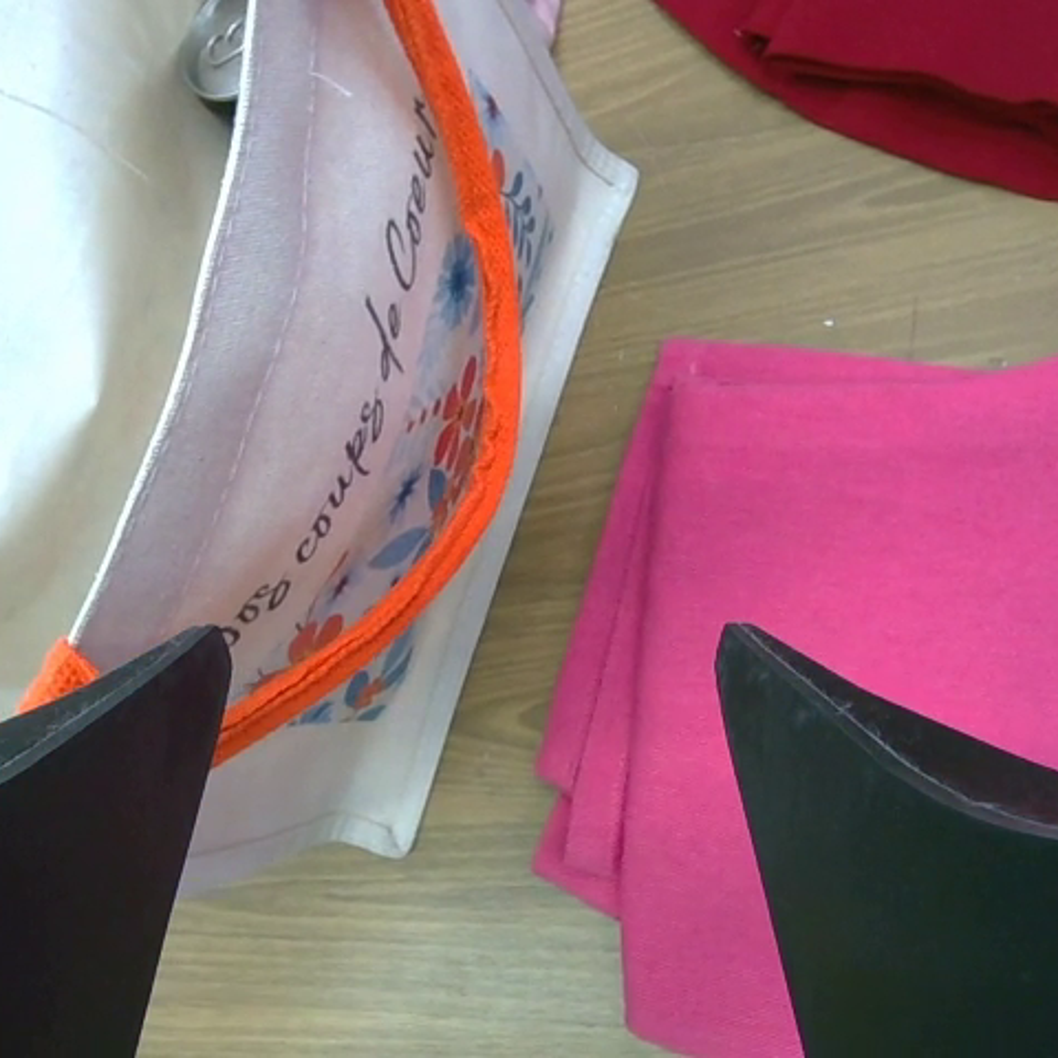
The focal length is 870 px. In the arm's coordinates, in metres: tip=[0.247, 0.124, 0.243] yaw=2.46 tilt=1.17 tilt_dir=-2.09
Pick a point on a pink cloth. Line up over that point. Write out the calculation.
Pink cloth: at (933, 538)
Spot straight below the gripper: (669, 711)
Offset right in the picture ≈ 0.098 m
Offset up in the picture ≈ 0.059 m
Picture right, in the arm's axes = (cos(yaw), sin(yaw)) = (cos(2.46), sin(2.46)) = (-0.777, 0.630)
Picture up, in the arm's axes = (-sin(yaw), cos(yaw)) = (-0.630, -0.777)
Move = offset right × picture right + offset up × picture up = 0.098 × (-0.777, 0.630) + 0.059 × (-0.630, -0.777) = (-0.113, 0.016) m
New position = tip + move = (0.247, 0.124) + (-0.113, 0.016) = (0.134, 0.140) m
Length of the move = √((-0.113)² + 0.016²) = 0.114 m
Lined up before the move (within 0.02 m)? 0.114 ≥ 0.02, so no
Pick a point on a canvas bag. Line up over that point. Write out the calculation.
Canvas bag: at (38, 221)
Spot straight below the gripper: (669, 711)
Offset right in the picture ≈ -0.179 m
Offset up in the picture ≈ 0.161 m
Picture right, in the arm's axes = (cos(yaw), sin(yaw)) = (cos(2.46), sin(2.46)) = (-0.777, 0.630)
Picture up, in the arm's axes = (-sin(yaw), cos(yaw)) = (-0.630, -0.777)
Move = offset right × picture right + offset up × picture up = -0.179 × (-0.777, 0.630) + 0.161 × (-0.630, -0.777) = (0.038, -0.238) m
New position = tip + move = (0.247, 0.124) + (0.038, -0.238) = (0.285, -0.114) m
Length of the move = √(0.038² + (-0.238)²) = 0.241 m
Lined up before the move (within 0.02 m)? 0.241 ≥ 0.02, so no
